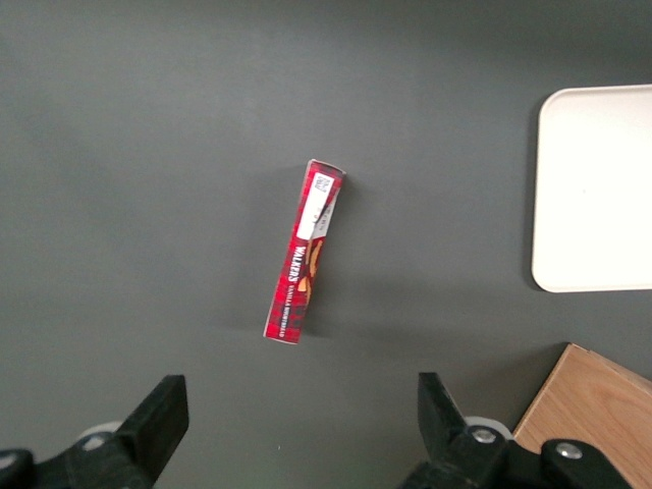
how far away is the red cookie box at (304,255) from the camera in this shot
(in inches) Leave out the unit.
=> 17.7
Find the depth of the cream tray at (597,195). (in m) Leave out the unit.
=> 0.521
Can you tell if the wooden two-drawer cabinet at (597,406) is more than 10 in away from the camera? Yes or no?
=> Yes.
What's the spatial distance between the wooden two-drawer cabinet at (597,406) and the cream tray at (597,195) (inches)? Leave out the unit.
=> 10.6
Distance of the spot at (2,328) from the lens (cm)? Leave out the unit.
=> 57.1
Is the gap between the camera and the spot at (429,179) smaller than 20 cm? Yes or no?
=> No.
